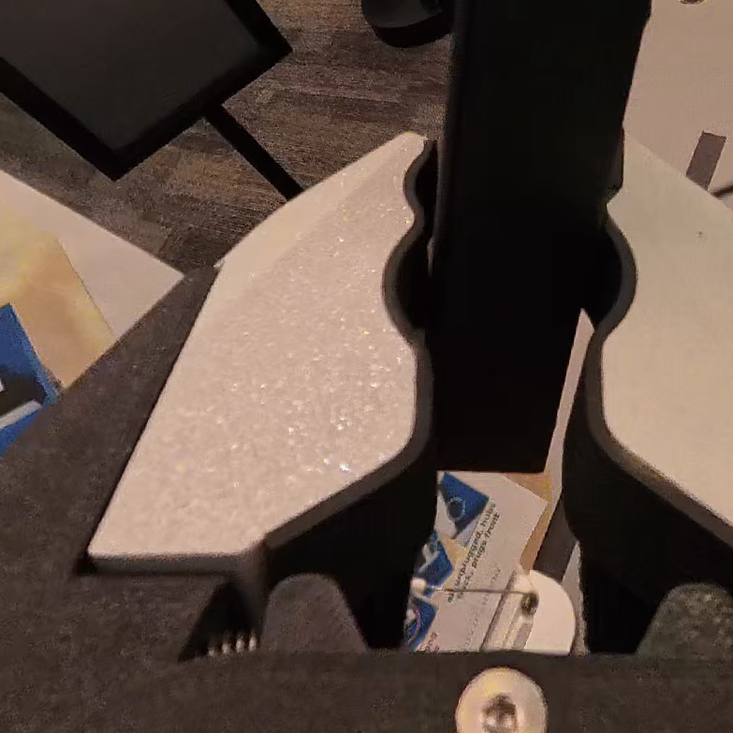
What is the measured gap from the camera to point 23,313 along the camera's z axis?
0.319m

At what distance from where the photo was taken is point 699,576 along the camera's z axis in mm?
67

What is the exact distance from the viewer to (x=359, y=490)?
0.073m

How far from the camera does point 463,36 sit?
7.6 centimetres

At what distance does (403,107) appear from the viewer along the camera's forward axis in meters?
1.905

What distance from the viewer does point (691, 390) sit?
7.6 centimetres

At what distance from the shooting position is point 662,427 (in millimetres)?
73

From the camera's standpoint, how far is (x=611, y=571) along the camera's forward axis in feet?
0.260

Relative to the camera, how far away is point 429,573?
41.4 cm
